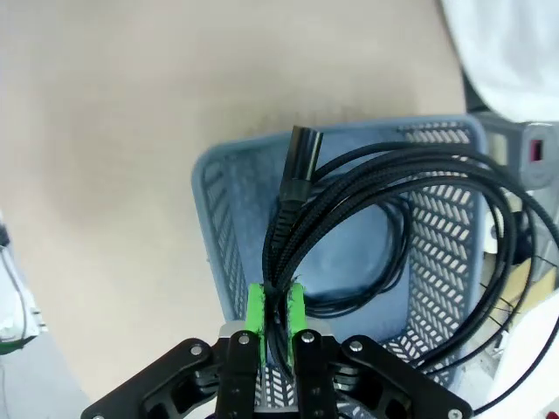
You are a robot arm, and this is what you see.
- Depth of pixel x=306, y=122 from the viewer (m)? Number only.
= 0.314
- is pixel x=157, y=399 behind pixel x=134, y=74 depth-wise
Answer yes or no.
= No
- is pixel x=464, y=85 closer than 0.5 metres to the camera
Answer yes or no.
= Yes
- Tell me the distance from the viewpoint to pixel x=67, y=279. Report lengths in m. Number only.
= 0.324
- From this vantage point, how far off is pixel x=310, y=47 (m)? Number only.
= 0.292
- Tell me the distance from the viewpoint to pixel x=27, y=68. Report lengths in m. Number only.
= 0.250
